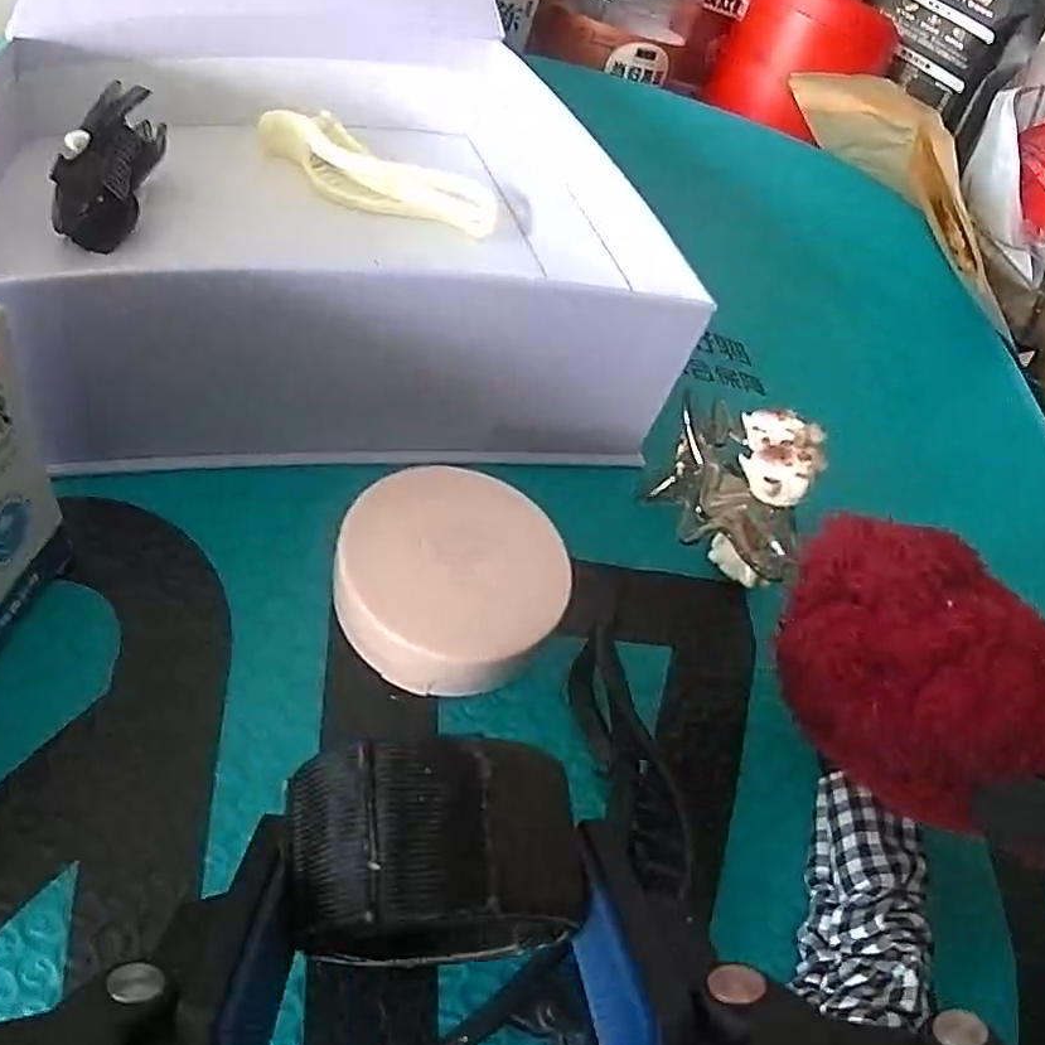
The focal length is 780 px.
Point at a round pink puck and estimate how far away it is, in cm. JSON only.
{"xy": [450, 571], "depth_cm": 16.2}
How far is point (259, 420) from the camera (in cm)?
18.2
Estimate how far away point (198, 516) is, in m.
0.18
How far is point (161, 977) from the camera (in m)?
0.08
